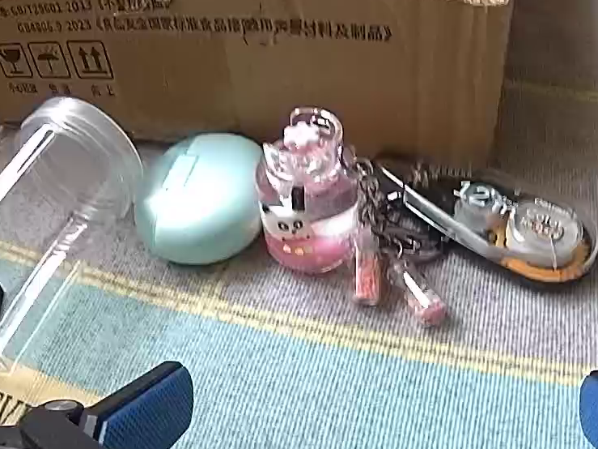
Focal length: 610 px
Query: The length of the pink bottle charm seen at 307,190 is what?
Result: 5.4 cm
Query: Width across the pink bottle charm seen at 307,190, please.
Result: 3.2 cm
Query: Could you work out the distance between the cardboard box seen at 406,50 and the pink bottle charm seen at 307,190?
Result: 5.8 cm
